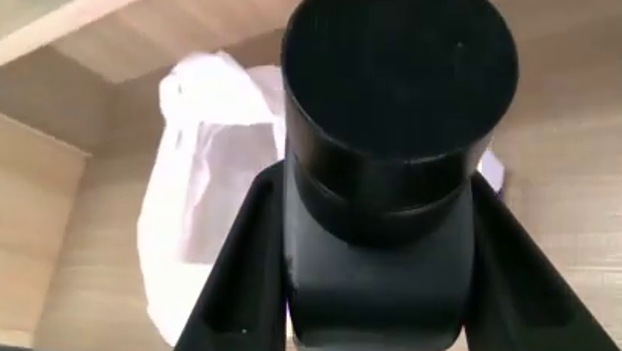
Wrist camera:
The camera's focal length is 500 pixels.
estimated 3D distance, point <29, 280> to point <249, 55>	48.9 cm.
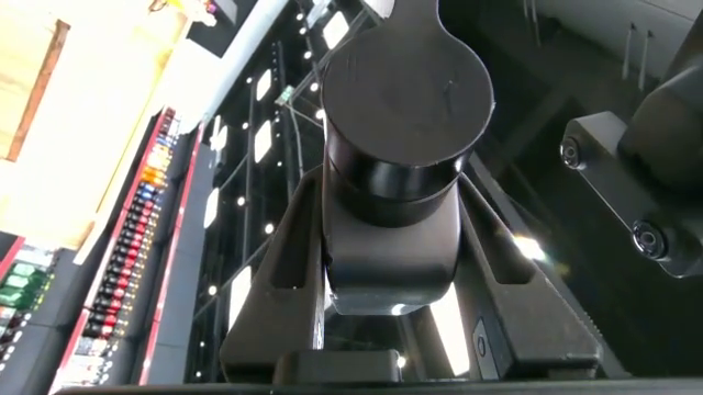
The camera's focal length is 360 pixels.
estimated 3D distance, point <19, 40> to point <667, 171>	77.7 cm.
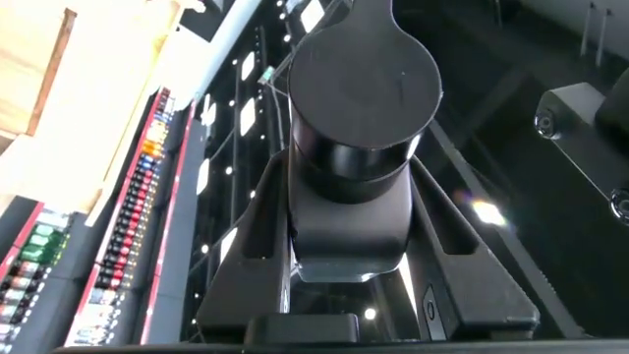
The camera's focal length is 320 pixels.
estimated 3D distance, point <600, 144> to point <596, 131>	0.8 cm.
